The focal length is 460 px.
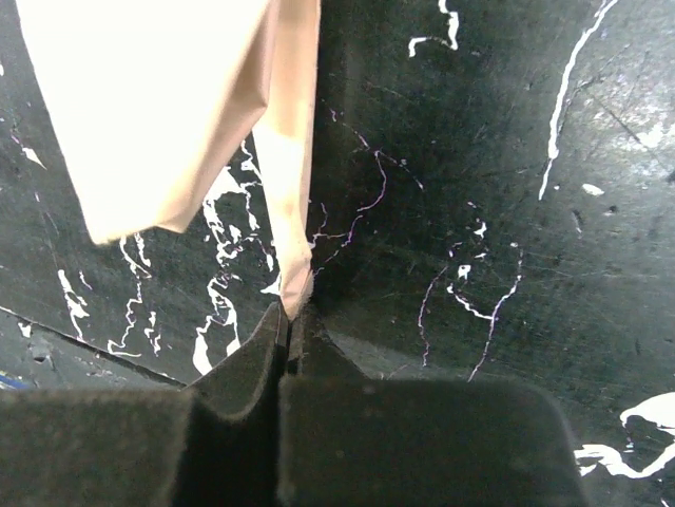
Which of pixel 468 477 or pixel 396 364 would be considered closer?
pixel 468 477

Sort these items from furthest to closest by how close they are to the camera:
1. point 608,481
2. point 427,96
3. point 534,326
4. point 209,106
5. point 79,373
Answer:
point 79,373, point 608,481, point 534,326, point 427,96, point 209,106

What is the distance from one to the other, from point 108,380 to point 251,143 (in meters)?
0.168

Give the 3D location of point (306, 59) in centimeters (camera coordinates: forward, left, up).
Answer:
(10.0, 0.7, 4.2)

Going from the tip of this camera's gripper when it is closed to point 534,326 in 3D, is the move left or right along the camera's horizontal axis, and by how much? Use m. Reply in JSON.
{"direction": "right", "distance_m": 0.068}

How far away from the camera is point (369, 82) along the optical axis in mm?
104

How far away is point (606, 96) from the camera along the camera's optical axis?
0.301ft

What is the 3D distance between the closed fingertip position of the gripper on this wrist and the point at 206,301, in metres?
0.037

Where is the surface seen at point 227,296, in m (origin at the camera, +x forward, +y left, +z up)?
(0.159, 0.039, -0.015)

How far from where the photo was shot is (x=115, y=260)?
168 mm

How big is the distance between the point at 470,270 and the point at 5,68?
0.492 feet

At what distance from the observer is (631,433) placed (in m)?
0.137

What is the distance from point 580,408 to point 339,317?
7.7cm

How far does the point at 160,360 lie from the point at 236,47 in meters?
0.158

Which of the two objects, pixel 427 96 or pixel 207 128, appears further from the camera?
pixel 427 96

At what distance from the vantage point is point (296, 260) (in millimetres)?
129

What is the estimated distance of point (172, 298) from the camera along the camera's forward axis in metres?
0.169

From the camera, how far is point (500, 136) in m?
0.102

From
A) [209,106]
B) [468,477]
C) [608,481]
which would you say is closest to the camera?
[468,477]

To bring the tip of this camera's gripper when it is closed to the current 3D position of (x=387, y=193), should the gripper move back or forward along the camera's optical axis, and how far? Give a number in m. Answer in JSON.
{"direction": "back", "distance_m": 0.030}

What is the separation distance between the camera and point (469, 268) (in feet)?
0.404

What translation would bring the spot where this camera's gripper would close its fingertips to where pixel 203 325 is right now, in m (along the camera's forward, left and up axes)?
(0.024, 0.037, -0.009)

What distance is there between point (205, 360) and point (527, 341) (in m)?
0.123

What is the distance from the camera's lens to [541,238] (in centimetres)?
11.2

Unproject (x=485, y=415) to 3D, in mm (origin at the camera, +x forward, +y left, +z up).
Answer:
(32, -10, -11)

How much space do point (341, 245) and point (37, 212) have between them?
120 millimetres

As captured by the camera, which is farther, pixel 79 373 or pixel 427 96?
pixel 79 373
